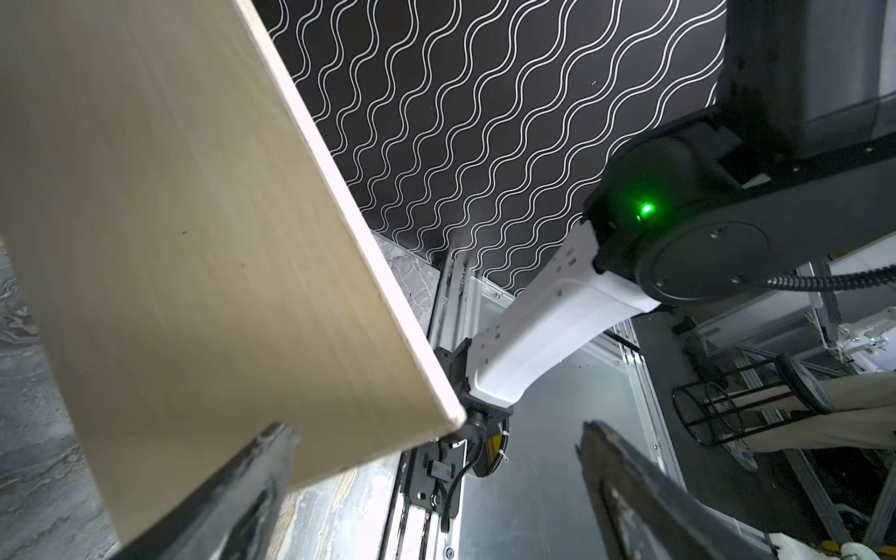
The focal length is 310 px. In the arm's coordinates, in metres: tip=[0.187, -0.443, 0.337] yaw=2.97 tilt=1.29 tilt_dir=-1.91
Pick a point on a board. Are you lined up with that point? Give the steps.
Board: pixel (238, 216)
Spot straight below the gripper: (278, 546)
Offset right in the picture ≈ -0.087 m
Offset up in the picture ≈ 0.080 m
Picture right, in the arm's axes = (cos(yaw), sin(yaw)) = (cos(2.97), sin(2.97)) = (-0.985, 0.171)
Picture up, in the arm's axes = (-sin(yaw), cos(yaw)) = (-0.171, -0.985)
Move = offset right · picture right + offset up · picture up = -0.087 · (-0.985, 0.171) + 0.080 · (-0.171, -0.985) = (0.072, -0.094) m
Target = tip + move = (0.187, -0.443) + (0.072, -0.094) = (0.259, -0.537) m
Length of the move = √(0.072² + (-0.094)²) = 0.118 m
Lined up (within 0.02 m)? 0.118 ≥ 0.02, so no
